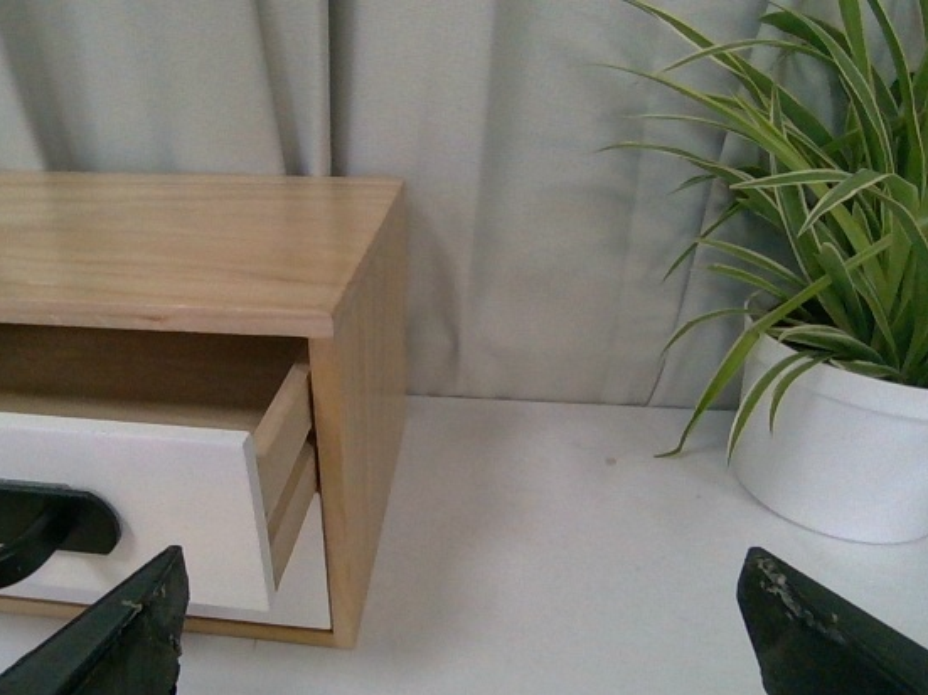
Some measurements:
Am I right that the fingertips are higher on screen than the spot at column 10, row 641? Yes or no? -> yes
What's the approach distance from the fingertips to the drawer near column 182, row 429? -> 11.7 centimeters
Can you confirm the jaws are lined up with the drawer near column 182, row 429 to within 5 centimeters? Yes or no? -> no
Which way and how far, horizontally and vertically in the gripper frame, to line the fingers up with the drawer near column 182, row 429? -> left: 8.0 centimeters, down: 4.9 centimeters
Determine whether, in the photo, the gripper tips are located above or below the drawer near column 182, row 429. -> below
